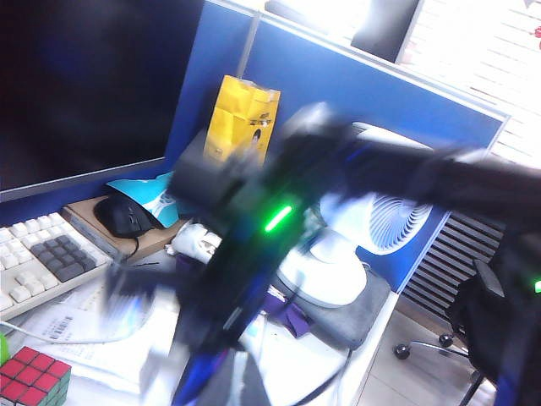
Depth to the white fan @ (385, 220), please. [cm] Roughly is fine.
approx. 63 cm
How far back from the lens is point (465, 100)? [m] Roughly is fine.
approx. 0.76 m
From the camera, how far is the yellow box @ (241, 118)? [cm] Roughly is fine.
approx. 83 cm
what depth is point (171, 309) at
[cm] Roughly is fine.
approx. 61 cm
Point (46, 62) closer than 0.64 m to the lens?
yes
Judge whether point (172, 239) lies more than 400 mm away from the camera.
yes
